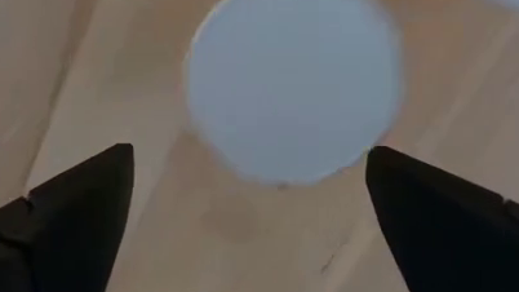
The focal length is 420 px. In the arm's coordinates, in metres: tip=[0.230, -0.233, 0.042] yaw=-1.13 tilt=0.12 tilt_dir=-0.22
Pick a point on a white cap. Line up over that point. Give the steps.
White cap: pixel (295, 73)
Going straight down, the gripper lands at: (257, 165)
Error right in the picture ≈ 0.005 m
Error up in the picture ≈ 0.027 m
Picture right, in the arm's axes = (cos(yaw), sin(yaw)) = (cos(-1.13), sin(-1.13)) = (0.427, -0.904)
Picture up, in the arm's axes = (-sin(yaw), cos(yaw)) = (0.904, 0.427)
Move = error right * picture right + error up * picture up = 0.005 * (0.427, -0.904) + 0.027 * (0.904, 0.427) = (0.027, 0.007) m
New position = tip + move = (0.230, -0.233) + (0.027, 0.007) = (0.257, -0.226) m
Distance to move = sqrt(0.027^2 + 0.007^2) = 0.028 m
Already lined up (within 0.02 m)? 0.028 >= 0.02, so no
